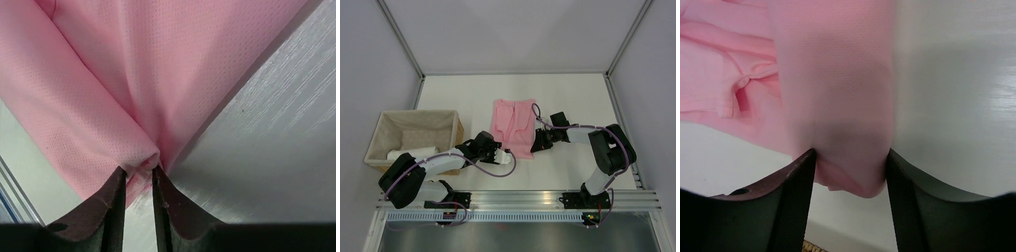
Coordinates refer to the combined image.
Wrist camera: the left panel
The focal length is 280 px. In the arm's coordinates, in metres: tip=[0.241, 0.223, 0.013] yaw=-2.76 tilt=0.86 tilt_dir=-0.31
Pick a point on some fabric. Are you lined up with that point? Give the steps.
Fabric: at (94, 89)
Spot straight below the gripper: (138, 173)
Error right in the image: about -0.030 m
Error up in the image: about 0.041 m
Image right, in the arm's axes = (cos(yaw), sin(yaw)) = (cos(-2.76), sin(-2.76)) = (-0.928, -0.372)
Image up, in the arm's axes = (-sin(yaw), cos(yaw)) = (0.372, -0.928)
Move = error right * image right + error up * image up = -0.030 * (-0.928, -0.372) + 0.041 * (0.372, -0.928) = (0.043, -0.027) m
Goal = tip + move = (0.241, 0.223) + (0.043, -0.027) = (0.284, 0.196) m
Length of the move = sqrt(0.043^2 + (-0.027)^2) = 0.051 m
Lined up (within 0.02 m)? 0.051 >= 0.02, so no
